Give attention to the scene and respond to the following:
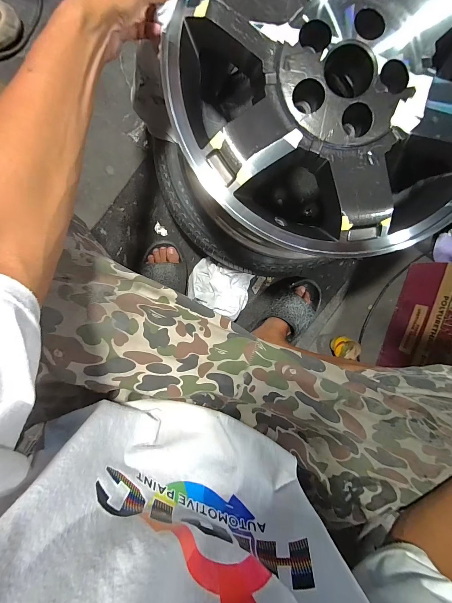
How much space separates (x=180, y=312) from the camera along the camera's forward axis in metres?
0.38

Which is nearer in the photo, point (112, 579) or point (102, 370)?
point (112, 579)

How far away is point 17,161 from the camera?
0.19m

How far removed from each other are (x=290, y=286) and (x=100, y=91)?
25.52 inches

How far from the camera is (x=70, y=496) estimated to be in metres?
0.19

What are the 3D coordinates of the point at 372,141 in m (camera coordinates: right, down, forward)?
(0.191, -0.210, 0.345)

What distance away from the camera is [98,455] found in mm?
236

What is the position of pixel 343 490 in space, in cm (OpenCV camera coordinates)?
(15.1, 24.4, 36.2)

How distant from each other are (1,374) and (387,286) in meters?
0.80

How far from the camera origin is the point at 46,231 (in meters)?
0.22

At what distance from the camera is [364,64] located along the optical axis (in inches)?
13.80

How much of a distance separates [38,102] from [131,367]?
0.29 meters

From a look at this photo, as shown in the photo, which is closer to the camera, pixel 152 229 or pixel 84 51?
pixel 84 51

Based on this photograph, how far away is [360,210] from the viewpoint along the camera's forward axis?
340 millimetres

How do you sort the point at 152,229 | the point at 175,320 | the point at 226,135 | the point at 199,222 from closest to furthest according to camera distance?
the point at 226,135 < the point at 175,320 < the point at 199,222 < the point at 152,229

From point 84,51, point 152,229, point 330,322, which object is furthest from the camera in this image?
point 330,322

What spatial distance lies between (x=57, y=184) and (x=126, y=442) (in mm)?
260

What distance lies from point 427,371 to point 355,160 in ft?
1.05

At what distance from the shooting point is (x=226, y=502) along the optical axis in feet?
1.04

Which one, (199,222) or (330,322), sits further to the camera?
(330,322)

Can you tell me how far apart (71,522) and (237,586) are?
0.14 metres

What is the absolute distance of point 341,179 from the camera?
0.34 meters

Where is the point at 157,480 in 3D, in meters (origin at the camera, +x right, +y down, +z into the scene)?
(-0.072, 0.186, 0.289)
